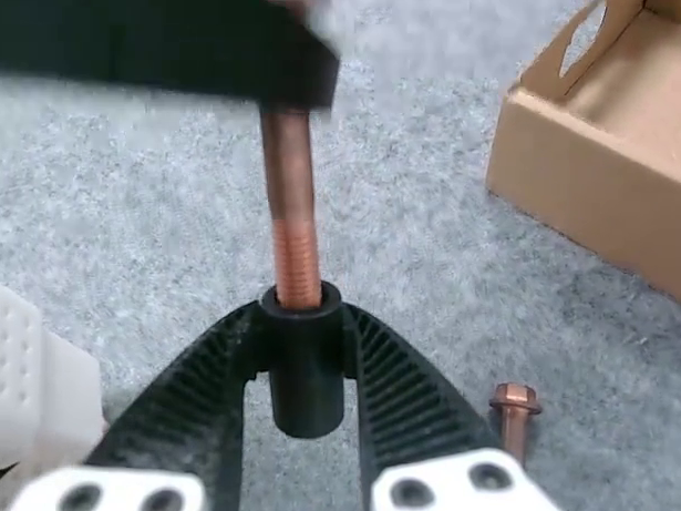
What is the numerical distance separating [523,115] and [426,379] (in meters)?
0.147

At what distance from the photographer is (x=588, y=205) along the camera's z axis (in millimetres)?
219

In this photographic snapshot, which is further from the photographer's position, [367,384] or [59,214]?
[59,214]

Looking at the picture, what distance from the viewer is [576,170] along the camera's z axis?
21.0 cm

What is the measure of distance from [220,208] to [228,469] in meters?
0.201

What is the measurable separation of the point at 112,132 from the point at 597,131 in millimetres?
271

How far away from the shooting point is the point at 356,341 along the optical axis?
11.7 cm

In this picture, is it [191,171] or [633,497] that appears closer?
[633,497]

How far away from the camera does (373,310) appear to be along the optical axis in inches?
9.25

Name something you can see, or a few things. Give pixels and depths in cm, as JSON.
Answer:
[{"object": "box", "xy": [605, 165], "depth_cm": 19.9}, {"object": "black sleeve", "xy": [307, 371], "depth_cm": 12.0}, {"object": "loose copper bolt", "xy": [514, 417], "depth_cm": 19.5}]

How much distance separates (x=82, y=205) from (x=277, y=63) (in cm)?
24.7

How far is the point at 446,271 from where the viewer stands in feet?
0.787

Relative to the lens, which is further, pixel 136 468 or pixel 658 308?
pixel 658 308

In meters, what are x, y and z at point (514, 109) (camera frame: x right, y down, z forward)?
(0.072, -0.061, 0.210)

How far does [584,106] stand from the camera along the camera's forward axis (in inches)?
10.73

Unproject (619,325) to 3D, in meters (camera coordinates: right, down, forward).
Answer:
(0.119, 0.030, 0.218)

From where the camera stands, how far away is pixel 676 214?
195 millimetres

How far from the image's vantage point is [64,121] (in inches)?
12.79
